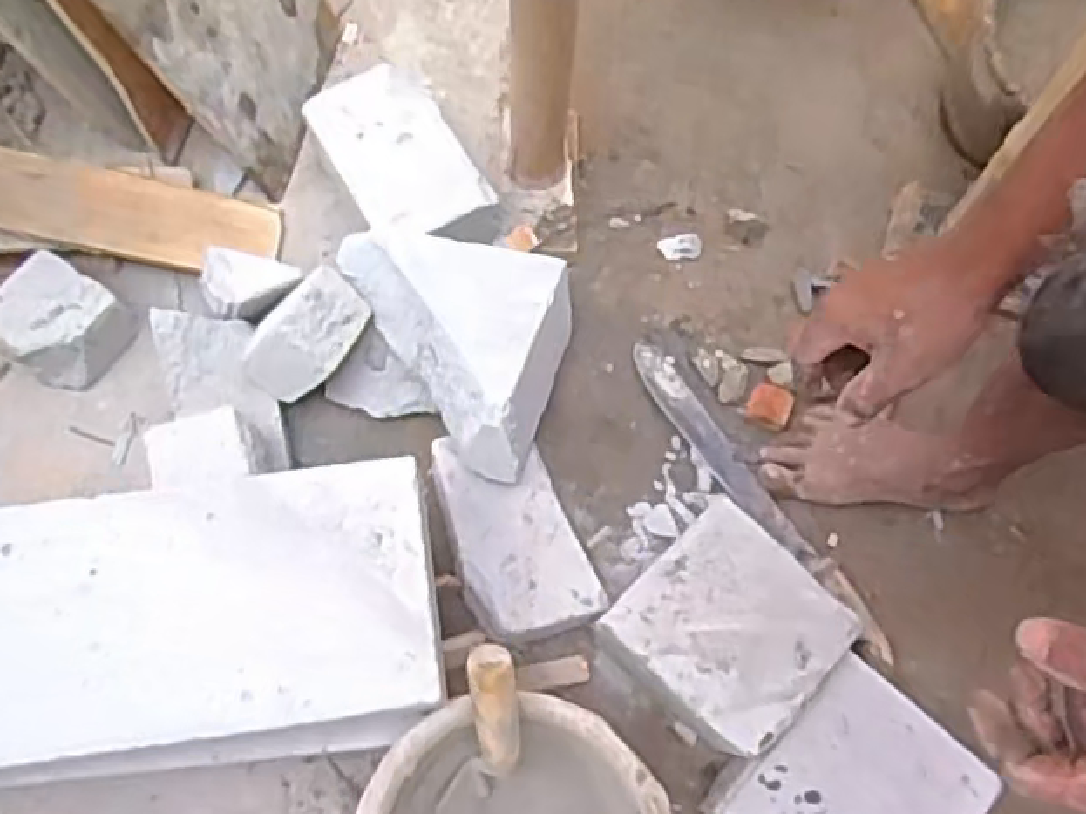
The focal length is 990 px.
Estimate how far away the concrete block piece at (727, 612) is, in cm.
96.3
